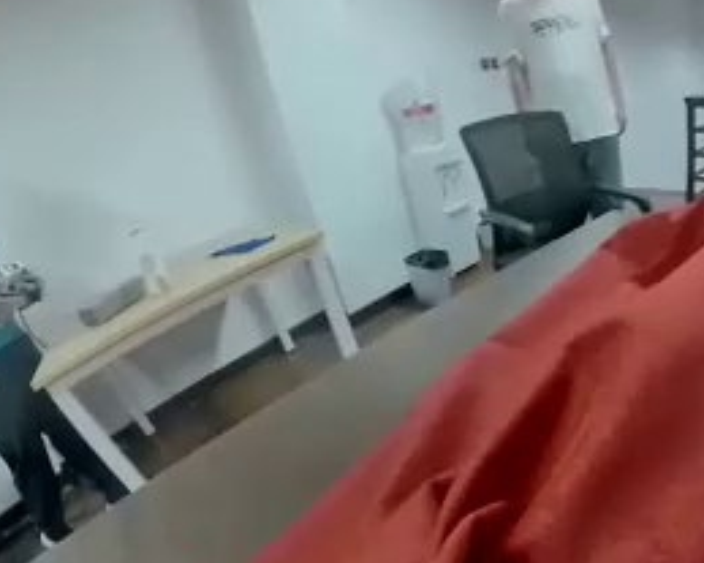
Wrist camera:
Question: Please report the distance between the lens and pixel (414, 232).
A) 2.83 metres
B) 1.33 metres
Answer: A

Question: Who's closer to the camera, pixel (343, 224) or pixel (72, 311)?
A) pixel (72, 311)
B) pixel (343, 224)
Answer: A

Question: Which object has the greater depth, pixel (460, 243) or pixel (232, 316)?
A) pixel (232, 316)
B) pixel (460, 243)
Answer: B

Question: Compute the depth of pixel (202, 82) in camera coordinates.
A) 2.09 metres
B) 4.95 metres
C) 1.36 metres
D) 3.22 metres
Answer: A

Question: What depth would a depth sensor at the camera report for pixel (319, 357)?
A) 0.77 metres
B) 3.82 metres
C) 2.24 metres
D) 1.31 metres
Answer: C

